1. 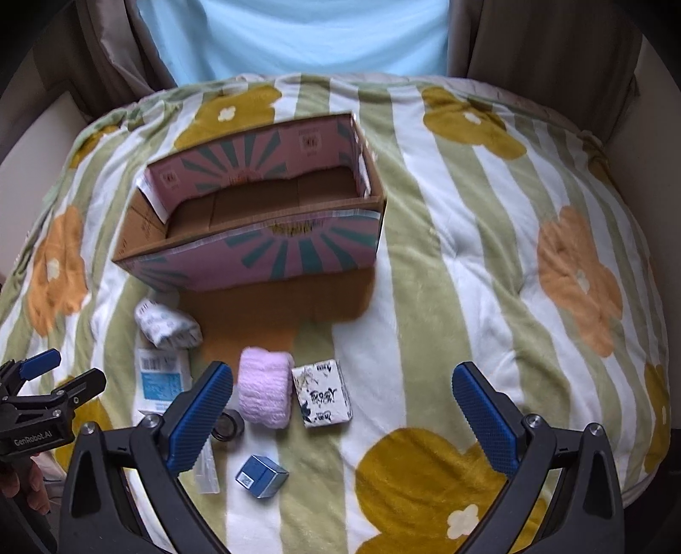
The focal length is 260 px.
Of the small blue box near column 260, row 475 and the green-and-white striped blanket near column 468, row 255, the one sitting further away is the green-and-white striped blanket.
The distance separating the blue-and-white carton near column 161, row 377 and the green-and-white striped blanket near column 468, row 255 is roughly 415 mm.
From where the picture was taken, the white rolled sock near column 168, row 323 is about 233 mm away.
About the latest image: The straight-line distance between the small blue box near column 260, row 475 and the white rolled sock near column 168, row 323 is 185 mm.
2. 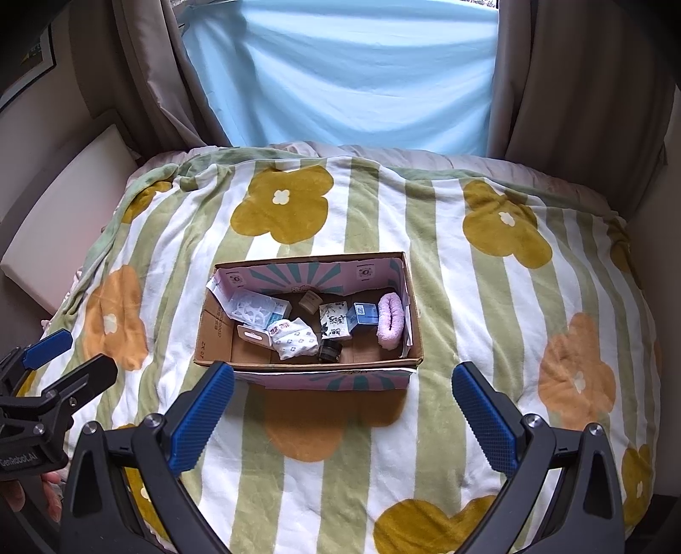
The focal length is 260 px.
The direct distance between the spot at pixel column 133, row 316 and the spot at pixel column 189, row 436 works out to 578 mm.
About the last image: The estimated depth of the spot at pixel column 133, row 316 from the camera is 457 mm.
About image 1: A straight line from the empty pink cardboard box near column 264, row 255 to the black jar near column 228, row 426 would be 191 mm long.
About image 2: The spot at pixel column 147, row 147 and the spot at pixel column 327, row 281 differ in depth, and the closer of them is the spot at pixel column 327, row 281.
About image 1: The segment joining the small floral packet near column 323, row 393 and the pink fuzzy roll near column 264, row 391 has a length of 58 mm.
